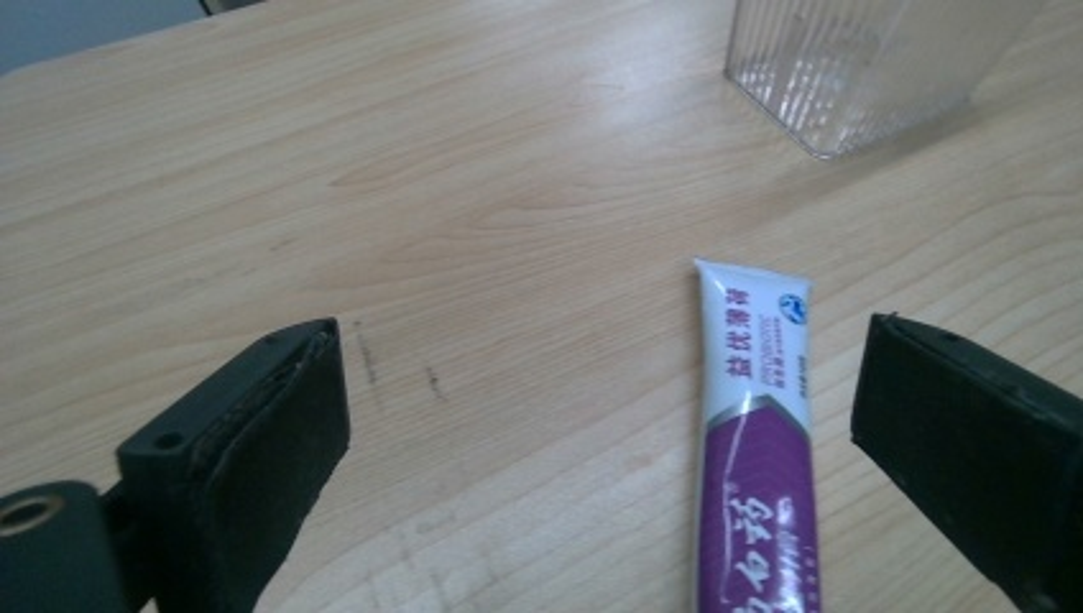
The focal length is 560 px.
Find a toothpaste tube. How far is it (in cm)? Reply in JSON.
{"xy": [757, 565], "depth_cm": 15.1}
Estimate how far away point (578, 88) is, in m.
0.295
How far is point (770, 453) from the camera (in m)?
0.169
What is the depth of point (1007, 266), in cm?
22.4
